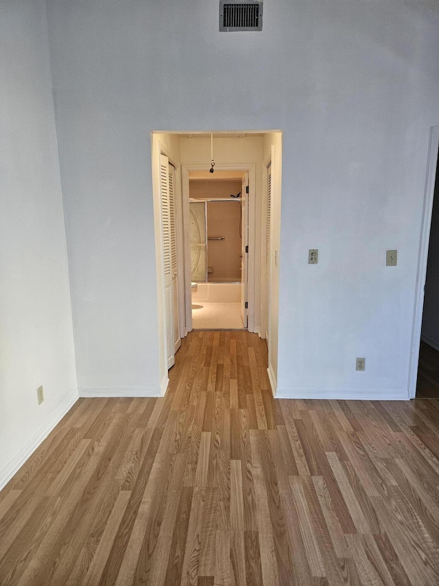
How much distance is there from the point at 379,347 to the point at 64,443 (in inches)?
96.4

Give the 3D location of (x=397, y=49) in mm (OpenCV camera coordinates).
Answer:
(1245, -1703, 2510)

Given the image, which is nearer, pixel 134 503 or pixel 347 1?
pixel 134 503

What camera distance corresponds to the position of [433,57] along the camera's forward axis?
8.25 ft

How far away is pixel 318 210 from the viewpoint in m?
2.72

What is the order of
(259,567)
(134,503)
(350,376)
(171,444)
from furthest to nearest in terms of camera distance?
(350,376)
(171,444)
(134,503)
(259,567)

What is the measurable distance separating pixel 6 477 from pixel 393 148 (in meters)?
3.30

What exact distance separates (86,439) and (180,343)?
2.02 meters

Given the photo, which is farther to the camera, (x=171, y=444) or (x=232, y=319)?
(x=232, y=319)

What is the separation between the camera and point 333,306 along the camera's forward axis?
2846 mm

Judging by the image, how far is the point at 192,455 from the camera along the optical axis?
89.0 inches

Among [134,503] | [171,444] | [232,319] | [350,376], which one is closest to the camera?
[134,503]

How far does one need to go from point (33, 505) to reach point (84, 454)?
44cm

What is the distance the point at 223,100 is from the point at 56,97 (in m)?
1.23

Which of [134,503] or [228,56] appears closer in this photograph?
[134,503]

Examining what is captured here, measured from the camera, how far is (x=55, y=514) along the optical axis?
180 cm

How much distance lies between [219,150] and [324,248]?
2361 mm

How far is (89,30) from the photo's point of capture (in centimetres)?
255

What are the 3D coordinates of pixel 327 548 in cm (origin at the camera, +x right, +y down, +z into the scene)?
(48, 114, 160)

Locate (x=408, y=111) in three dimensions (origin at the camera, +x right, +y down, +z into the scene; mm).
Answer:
(1358, -1301, 2578)

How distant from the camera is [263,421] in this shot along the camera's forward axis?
2639 mm

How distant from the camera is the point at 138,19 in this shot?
2.52 metres

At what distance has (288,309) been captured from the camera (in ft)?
9.44
